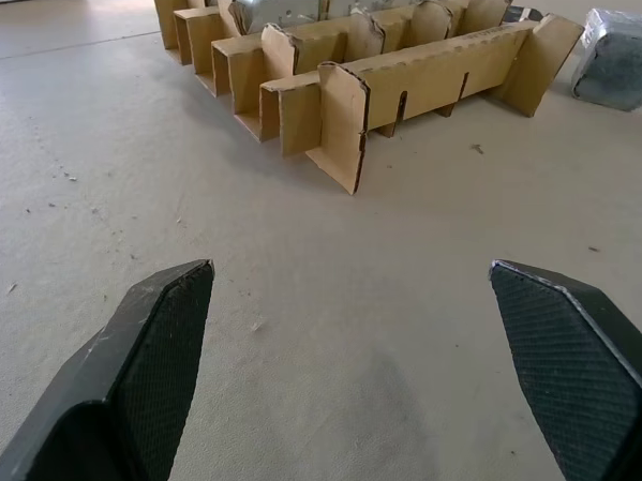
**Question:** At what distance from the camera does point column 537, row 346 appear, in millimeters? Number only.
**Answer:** 82

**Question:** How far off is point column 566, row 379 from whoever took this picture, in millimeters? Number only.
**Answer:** 72

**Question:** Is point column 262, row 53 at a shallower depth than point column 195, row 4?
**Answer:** Yes.

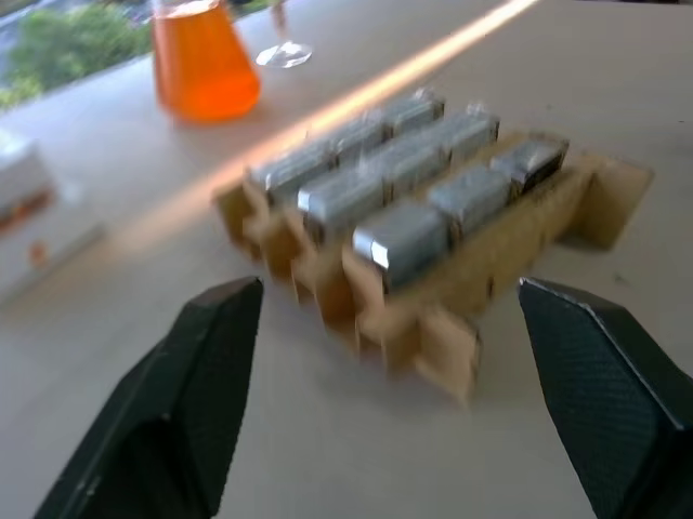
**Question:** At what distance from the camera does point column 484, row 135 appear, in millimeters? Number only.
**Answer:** 251

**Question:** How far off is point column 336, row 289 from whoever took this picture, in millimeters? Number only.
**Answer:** 199

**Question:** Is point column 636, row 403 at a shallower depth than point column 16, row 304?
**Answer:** Yes.

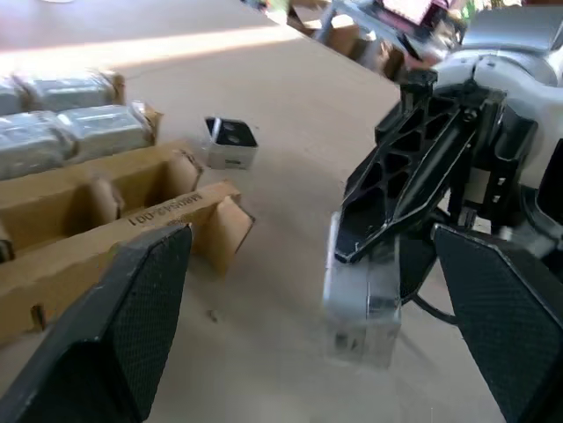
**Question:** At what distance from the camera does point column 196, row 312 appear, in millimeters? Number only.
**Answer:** 183

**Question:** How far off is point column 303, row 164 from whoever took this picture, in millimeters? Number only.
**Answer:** 324

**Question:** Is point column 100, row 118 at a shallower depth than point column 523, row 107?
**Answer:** No.

